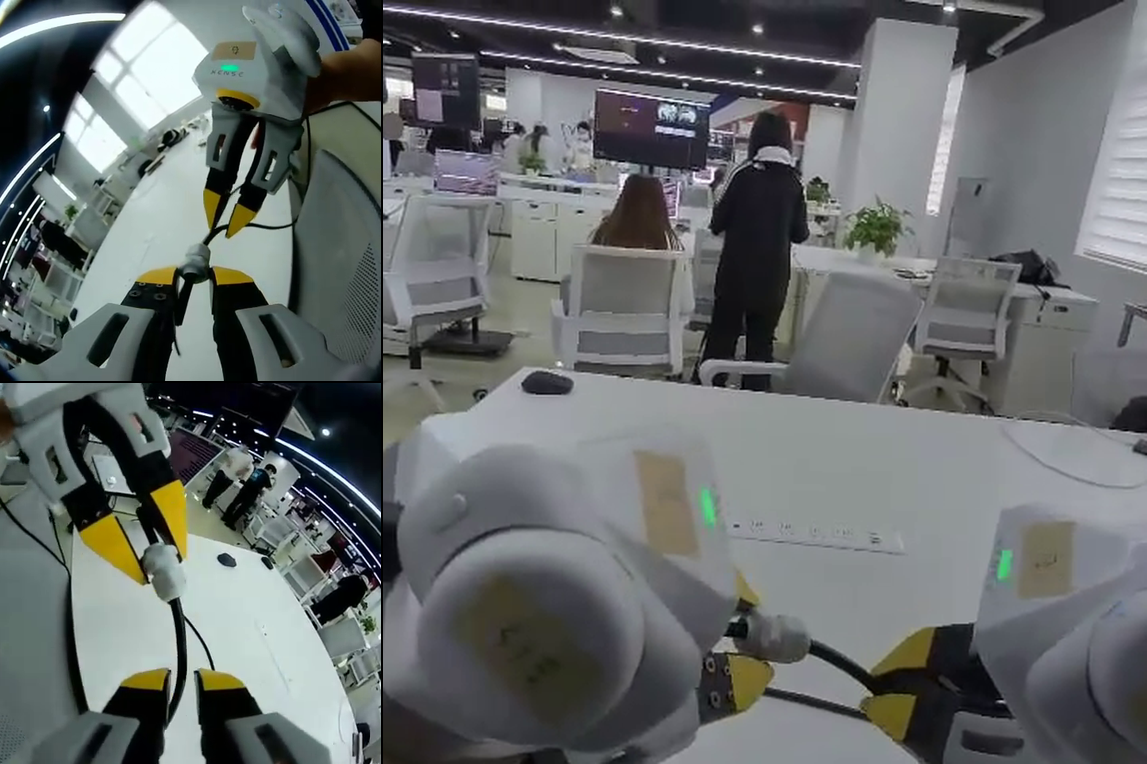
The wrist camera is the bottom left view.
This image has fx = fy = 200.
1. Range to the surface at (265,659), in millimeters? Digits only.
546
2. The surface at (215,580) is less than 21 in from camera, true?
Nope.
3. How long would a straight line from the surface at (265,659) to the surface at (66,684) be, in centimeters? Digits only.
55.4
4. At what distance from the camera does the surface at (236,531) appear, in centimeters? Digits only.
409.6
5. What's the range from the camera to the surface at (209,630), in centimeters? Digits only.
50.8
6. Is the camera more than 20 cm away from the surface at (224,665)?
Yep.
